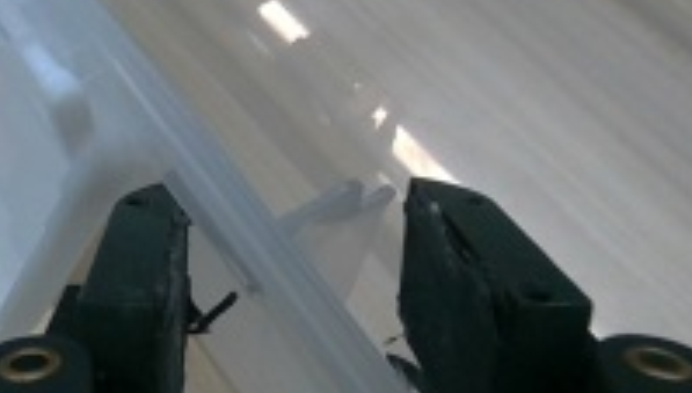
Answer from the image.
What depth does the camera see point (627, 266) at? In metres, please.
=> It's about 0.201 metres away.
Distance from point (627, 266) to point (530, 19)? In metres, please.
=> Around 0.079 metres.
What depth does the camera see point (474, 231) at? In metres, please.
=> Maybe 0.092 metres.
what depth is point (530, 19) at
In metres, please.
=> 0.234 metres.
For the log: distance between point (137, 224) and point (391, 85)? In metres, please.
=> About 0.139 metres.
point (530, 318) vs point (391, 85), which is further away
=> It's point (391, 85).
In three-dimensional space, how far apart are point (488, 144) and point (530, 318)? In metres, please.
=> approx 0.139 metres
